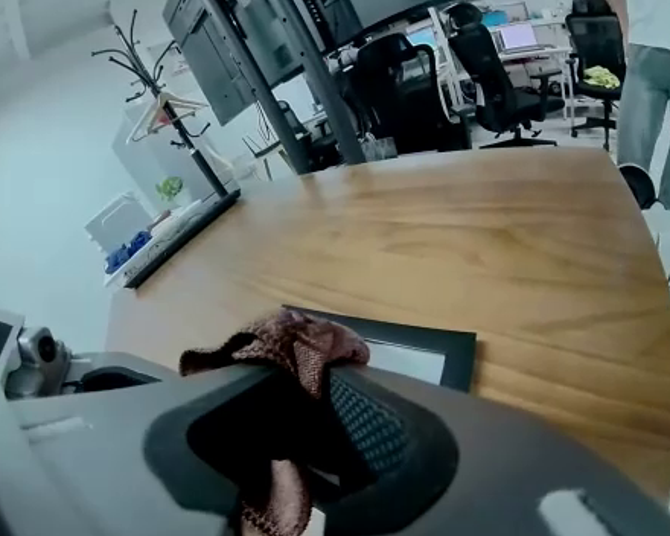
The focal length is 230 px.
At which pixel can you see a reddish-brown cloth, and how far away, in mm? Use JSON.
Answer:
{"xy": [288, 341], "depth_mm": 105}

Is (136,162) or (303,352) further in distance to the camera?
(136,162)

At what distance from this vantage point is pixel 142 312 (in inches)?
13.67

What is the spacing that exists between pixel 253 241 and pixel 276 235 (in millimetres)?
48

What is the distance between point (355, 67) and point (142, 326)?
185.3 cm

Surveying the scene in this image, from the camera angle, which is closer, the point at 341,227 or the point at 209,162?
the point at 341,227

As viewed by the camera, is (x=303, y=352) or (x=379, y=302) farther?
(x=379, y=302)

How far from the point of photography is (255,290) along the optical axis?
0.26m

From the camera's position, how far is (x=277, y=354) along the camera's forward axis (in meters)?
0.10

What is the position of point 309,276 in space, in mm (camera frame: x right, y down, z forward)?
(-26, 9, 236)

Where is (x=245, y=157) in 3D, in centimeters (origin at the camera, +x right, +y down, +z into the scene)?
(-87.1, -109.5, 200.3)

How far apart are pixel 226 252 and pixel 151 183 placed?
163.5 cm

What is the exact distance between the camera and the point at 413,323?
155mm

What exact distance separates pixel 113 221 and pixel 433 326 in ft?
4.37

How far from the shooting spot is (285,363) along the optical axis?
0.336 ft

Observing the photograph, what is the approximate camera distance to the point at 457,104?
2.02 meters

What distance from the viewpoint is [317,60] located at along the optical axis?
1.297 ft

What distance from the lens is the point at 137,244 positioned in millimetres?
806
